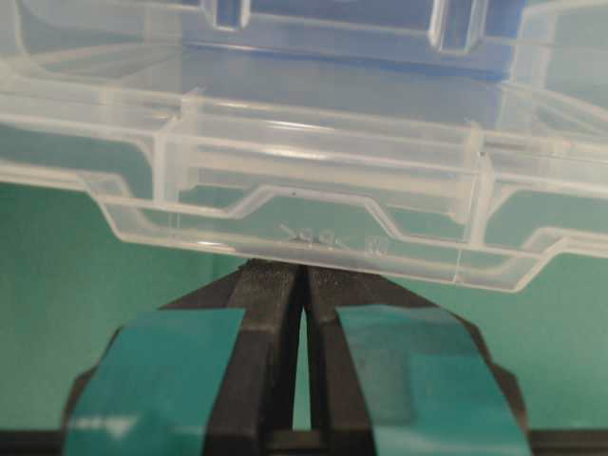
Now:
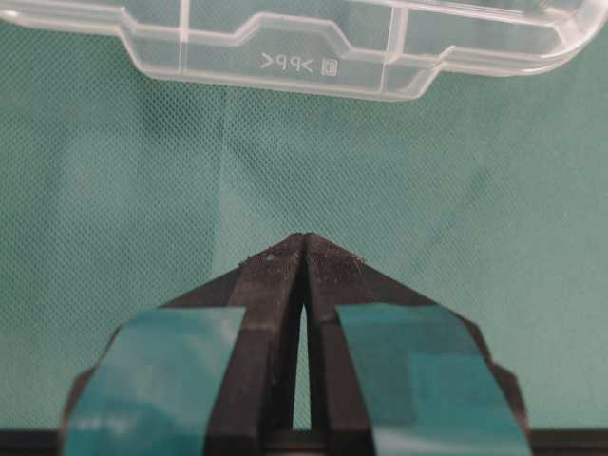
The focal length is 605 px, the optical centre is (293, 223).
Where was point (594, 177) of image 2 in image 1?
out of view
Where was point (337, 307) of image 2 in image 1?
on the gripper
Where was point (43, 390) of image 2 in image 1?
[555, 364]
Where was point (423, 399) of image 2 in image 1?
on the gripper
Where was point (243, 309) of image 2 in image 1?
on the gripper
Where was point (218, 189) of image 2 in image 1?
out of view
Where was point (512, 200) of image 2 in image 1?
out of view
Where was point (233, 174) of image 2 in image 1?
out of view
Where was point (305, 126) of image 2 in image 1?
out of view
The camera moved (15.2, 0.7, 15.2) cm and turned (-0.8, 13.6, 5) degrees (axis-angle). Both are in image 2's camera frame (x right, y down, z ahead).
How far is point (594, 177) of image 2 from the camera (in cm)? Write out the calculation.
In image 1: out of view, so can't triangulate
Depth ≈ 22.3 cm
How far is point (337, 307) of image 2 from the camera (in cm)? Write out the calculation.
In image 1: it moves with the camera, so can't triangulate
Depth ≈ 9.2 cm
